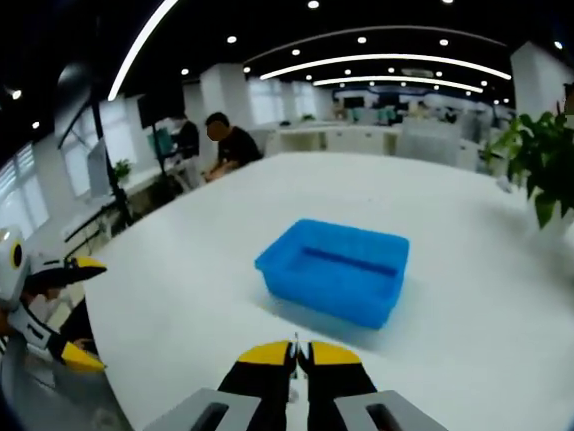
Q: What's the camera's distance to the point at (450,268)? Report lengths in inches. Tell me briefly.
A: Its depth is about 10 in.
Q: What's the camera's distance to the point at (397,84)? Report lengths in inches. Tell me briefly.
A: Maybe 159 in.
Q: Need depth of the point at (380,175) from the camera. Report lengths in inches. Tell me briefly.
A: Close to 26 in.
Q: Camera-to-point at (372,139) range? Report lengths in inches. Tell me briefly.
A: It's 89 in away.
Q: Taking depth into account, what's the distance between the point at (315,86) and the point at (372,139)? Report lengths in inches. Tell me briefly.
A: approx 175 in
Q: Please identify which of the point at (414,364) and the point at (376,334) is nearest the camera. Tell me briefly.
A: The point at (414,364) is in front.
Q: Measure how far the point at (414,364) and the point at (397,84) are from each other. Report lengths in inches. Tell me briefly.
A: It's about 229 in.
